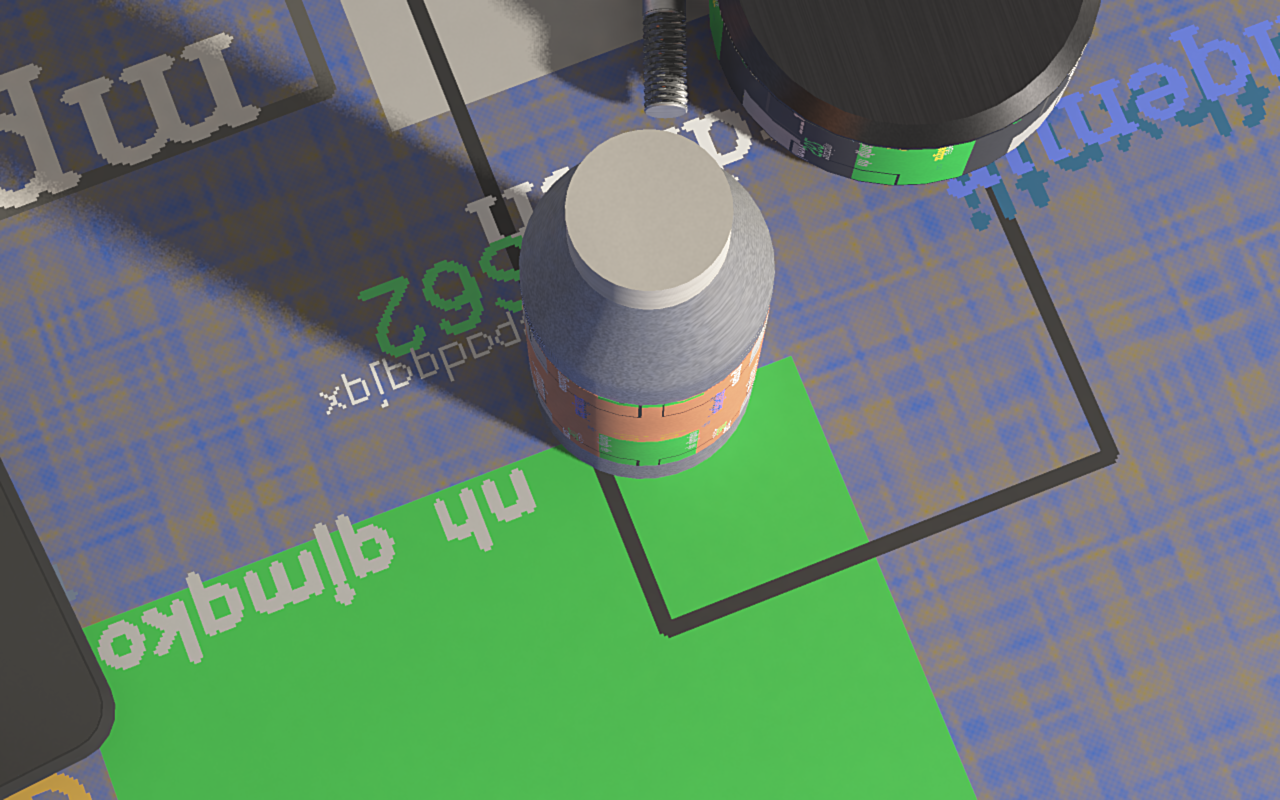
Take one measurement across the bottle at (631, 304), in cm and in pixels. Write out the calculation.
Actual size: about 4.7 cm
Edges: (523, 312), (771, 295)
Size in the image = sqrt((771 - 523)^2 + (312 - 295)^2) = 249 px
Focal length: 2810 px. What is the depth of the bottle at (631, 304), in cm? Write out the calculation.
Distance from the camera = focal length * actual size / size in the image = 2810 * 4.7 / 249 = 53.0 cm
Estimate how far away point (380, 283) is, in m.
0.626
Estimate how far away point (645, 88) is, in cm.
62.5
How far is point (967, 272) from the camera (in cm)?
62.8
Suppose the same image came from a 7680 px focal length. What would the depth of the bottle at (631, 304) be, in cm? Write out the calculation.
Distance from the camera = focal length * actual size / size in the image = 7680 * 4.7 / 249 = 145.0 cm
